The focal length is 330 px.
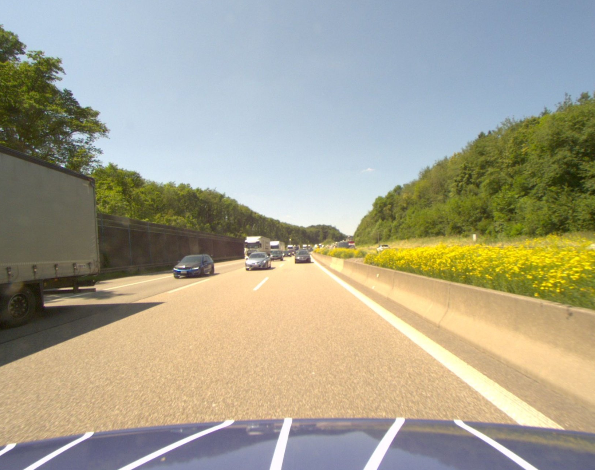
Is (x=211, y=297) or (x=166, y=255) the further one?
(x=166, y=255)

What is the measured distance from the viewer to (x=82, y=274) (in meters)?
9.41

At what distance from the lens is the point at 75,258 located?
9.14 meters

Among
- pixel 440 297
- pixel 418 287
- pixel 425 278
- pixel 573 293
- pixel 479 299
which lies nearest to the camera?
pixel 573 293

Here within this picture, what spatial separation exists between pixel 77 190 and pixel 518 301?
10.9 metres

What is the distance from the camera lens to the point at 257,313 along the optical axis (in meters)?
8.64

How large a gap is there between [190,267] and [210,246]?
35.2 metres

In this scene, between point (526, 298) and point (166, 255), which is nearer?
point (526, 298)

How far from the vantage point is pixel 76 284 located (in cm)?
995

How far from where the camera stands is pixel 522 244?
3735 cm

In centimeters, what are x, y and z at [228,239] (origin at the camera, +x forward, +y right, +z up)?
(6775, -1437, -116)

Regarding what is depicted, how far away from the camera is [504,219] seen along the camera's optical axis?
47449 mm

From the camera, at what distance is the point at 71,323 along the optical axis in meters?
8.27

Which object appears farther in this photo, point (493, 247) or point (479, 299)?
point (493, 247)

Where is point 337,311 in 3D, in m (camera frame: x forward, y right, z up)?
(8.62, 1.03, -2.01)

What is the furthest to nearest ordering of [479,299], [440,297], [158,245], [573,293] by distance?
[158,245]
[440,297]
[479,299]
[573,293]

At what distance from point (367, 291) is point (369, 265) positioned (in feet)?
7.75

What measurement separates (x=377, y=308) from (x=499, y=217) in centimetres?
4566

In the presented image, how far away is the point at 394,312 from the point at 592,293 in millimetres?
4804

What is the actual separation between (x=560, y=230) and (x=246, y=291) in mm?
41314

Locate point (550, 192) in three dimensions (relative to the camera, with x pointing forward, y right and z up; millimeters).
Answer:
(45806, 33867, 5573)

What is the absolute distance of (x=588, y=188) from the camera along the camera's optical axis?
121 ft

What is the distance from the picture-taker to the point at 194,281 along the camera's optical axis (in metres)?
18.8
